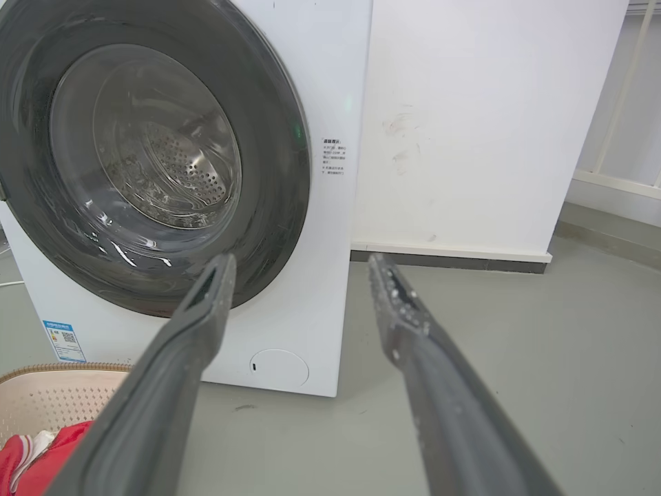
How far from the basket @ 15,406 is the spot at pixel 407,131?
Around 110.4 cm.

How much farther from the camera is the spot at pixel 73,392 than the spot at pixel 258,70?
Estimated 19.3 cm.

I'd like the distance from the camera to the spot at pixel 73,246.
Somewhere near 51.5 cm.

How far from the camera would you say the basket @ 15,406 is?
The basket @ 15,406 sits about 51.9 cm away.

Which one is closer to the lens, the spot at pixel 660,67 or the spot at pixel 407,131, in this image?
Closer: the spot at pixel 407,131

